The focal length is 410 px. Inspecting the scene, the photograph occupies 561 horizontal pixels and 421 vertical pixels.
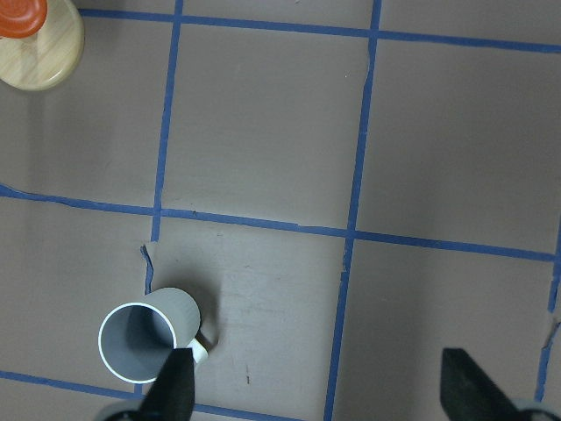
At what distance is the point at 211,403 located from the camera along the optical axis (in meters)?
0.512

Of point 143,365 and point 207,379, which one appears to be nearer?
point 143,365

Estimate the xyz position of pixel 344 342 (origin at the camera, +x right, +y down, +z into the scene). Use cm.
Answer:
(7.3, 16.2, 49.5)

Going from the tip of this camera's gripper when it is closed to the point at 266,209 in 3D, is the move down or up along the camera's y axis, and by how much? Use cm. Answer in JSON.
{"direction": "up", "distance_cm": 5.9}

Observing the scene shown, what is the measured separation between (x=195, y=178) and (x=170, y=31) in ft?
0.607

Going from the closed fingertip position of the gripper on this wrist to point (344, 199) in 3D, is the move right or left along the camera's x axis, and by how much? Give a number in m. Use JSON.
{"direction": "right", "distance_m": 0.061}

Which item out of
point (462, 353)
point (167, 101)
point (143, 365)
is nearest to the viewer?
point (462, 353)

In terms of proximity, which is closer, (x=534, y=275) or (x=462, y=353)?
(x=462, y=353)

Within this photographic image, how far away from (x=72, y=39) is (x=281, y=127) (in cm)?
28.0

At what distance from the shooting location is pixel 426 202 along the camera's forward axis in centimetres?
48.2

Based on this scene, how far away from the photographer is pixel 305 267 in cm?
49.6

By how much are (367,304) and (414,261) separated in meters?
0.076

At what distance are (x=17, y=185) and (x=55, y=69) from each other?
15.8cm

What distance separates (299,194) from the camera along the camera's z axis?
49.5 centimetres

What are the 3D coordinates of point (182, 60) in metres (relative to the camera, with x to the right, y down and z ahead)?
(-0.126, -0.185, 0.502)

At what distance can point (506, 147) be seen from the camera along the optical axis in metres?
0.472

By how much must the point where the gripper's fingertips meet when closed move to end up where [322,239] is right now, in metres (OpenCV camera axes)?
(0.034, -0.022, 0.333)

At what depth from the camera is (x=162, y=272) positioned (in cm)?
51.2

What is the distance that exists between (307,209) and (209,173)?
0.129 meters

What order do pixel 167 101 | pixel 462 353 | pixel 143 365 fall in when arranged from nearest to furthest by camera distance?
pixel 462 353 → pixel 143 365 → pixel 167 101

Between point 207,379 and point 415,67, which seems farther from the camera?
point 207,379

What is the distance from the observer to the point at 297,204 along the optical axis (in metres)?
0.495

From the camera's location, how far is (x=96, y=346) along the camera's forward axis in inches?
20.57

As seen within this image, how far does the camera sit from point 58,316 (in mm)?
525

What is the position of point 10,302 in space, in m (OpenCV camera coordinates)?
(-0.361, 0.121, 0.530)

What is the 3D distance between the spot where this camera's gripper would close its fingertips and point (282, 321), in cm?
35.0

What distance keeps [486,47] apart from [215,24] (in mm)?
324
